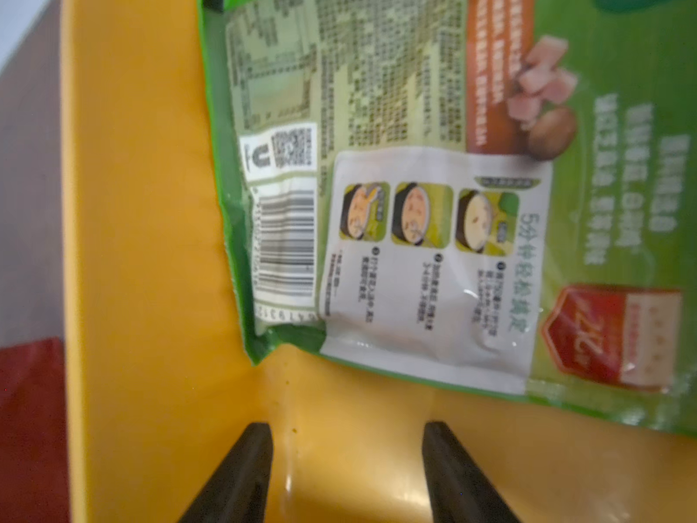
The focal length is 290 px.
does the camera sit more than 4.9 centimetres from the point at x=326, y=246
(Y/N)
Y

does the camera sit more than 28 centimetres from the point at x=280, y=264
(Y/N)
N

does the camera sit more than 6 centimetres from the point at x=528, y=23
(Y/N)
Y

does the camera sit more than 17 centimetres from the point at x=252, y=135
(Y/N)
N

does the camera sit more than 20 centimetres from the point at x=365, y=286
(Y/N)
N

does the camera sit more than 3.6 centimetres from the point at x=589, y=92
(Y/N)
Y

